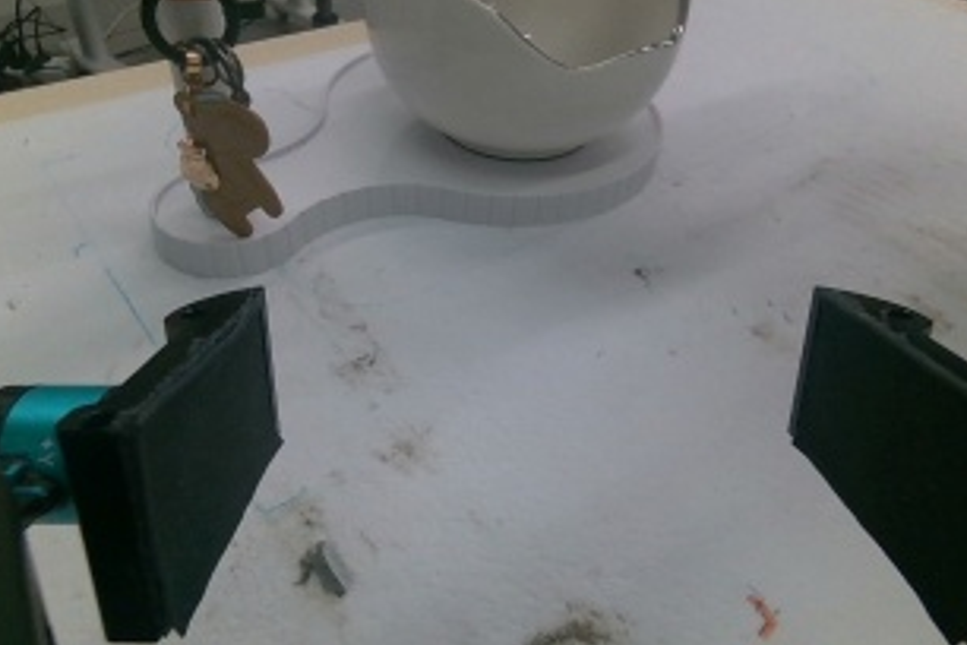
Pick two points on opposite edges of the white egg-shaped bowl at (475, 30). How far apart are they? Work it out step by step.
True span ≈ 12.1 cm
Edges: (374, 49), (677, 49)
Apparent span = 677 − 374 = 303 px
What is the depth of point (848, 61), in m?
0.467
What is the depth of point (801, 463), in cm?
21.7
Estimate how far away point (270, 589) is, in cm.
17.4
